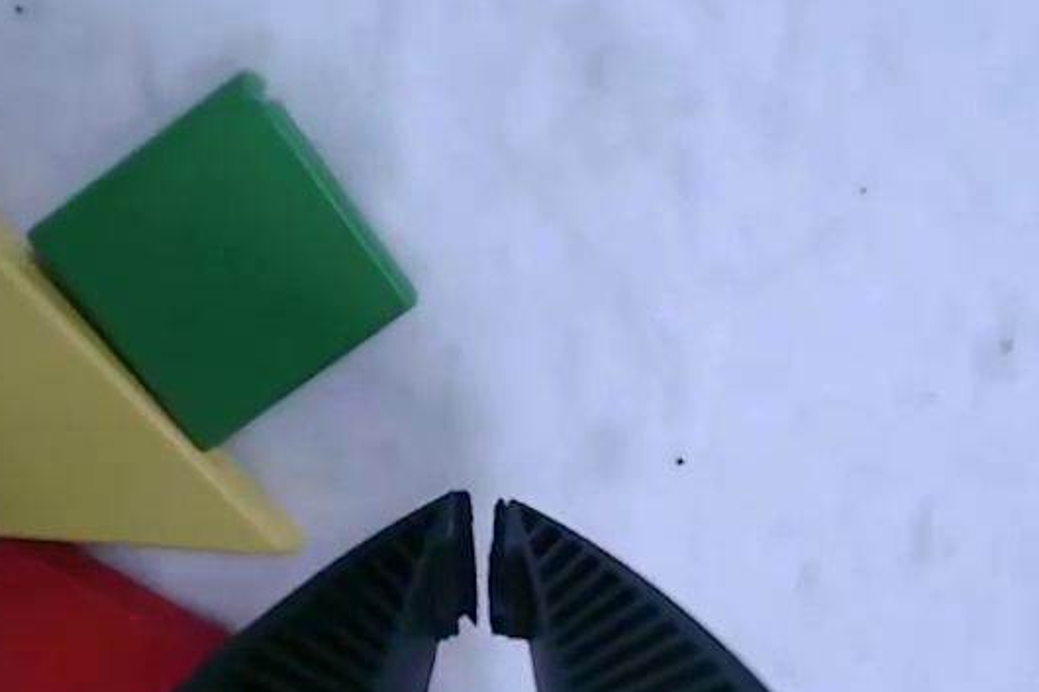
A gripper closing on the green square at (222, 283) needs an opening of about 3.6 cm.
